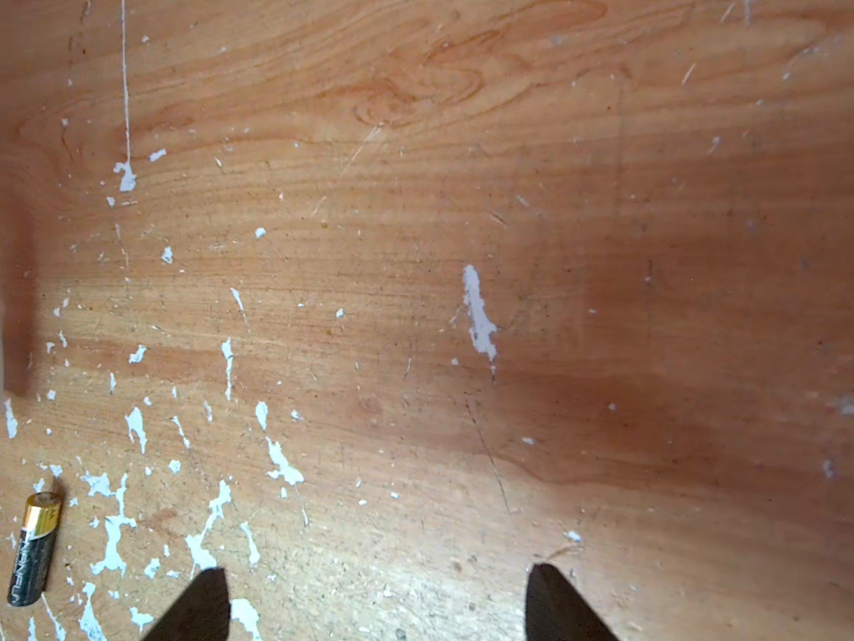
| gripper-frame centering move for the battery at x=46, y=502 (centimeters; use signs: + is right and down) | (-16.4, 8.6) |
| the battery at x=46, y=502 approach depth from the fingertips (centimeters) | 10.5 |
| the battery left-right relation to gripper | left |
